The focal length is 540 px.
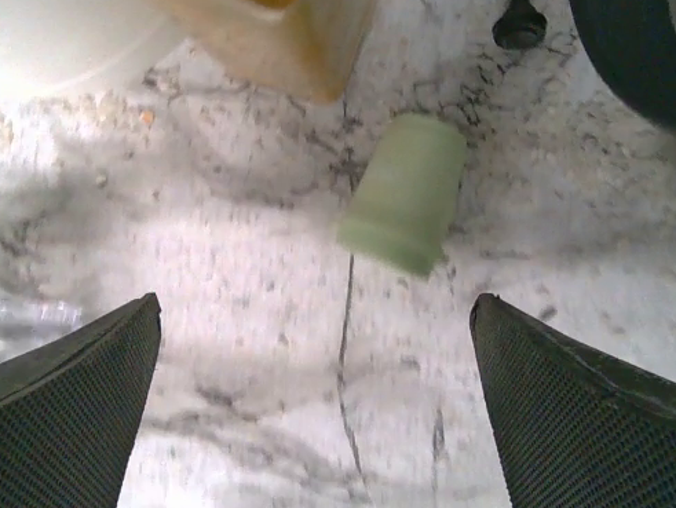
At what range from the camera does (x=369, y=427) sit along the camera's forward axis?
18.9 centimetres

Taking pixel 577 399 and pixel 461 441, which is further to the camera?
pixel 461 441

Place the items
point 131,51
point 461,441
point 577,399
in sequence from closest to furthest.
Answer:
point 577,399
point 131,51
point 461,441

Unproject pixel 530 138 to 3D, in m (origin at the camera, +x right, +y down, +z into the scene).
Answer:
(0.062, -0.037, 0.176)

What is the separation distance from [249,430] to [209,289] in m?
0.052

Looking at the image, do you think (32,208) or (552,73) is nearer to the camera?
(552,73)

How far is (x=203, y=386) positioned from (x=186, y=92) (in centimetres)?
10.4

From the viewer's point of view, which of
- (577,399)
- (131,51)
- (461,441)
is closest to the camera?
(577,399)

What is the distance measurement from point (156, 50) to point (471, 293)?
13.2cm

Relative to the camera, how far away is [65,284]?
0.199 meters

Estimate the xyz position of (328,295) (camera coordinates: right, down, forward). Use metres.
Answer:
(-0.003, 0.014, 0.188)

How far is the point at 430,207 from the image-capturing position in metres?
0.154

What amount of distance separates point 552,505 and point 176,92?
16.5 cm

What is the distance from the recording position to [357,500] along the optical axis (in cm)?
19.1

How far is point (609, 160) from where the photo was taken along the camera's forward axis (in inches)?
6.83

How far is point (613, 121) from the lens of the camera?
17.3cm

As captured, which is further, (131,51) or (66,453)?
(131,51)

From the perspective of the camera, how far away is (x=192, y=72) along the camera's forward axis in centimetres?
18.7

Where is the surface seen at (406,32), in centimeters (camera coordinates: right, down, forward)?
(2.3, -7.3, 17.8)

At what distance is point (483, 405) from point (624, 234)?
0.072 m

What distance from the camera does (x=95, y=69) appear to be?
0.165 m

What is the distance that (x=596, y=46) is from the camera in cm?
9.2

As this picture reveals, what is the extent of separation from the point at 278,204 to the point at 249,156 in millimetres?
19
